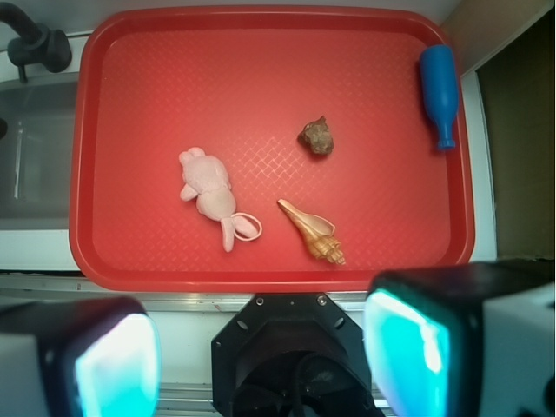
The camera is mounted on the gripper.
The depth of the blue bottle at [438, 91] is 28.2 cm.
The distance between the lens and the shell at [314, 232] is 27.2 cm.
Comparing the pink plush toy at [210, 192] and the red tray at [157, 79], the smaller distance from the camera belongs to the pink plush toy.
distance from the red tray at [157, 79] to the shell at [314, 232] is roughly 22.9 cm
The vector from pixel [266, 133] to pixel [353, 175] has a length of 10.0 cm.
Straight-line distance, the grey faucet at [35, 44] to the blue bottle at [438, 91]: 41.4 cm.
